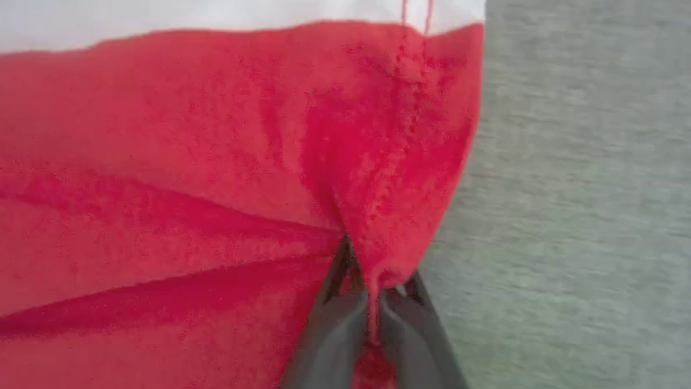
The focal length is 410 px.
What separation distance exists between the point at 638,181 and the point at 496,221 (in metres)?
0.032

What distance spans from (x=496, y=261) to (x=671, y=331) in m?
0.043

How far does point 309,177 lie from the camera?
93 mm

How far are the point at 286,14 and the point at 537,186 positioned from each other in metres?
0.070

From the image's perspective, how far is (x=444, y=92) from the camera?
0.088 metres

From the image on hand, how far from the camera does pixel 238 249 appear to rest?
0.322 ft

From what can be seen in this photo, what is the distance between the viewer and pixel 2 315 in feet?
0.353

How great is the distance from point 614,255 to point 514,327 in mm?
28

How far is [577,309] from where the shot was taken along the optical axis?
9.2 centimetres

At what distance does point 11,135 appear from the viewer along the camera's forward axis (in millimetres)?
101

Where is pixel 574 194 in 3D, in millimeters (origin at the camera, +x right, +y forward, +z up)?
(52, 90, 0)

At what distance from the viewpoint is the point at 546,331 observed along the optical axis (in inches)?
3.68

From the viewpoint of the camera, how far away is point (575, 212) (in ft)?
0.297

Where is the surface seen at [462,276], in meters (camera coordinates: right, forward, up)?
(0.028, 0.096, -0.019)

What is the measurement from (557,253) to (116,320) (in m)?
0.110

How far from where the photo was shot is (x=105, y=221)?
0.338 feet

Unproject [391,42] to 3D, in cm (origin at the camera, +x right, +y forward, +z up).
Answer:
(1.0, 8.8, 3.3)

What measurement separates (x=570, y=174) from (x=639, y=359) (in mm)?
46
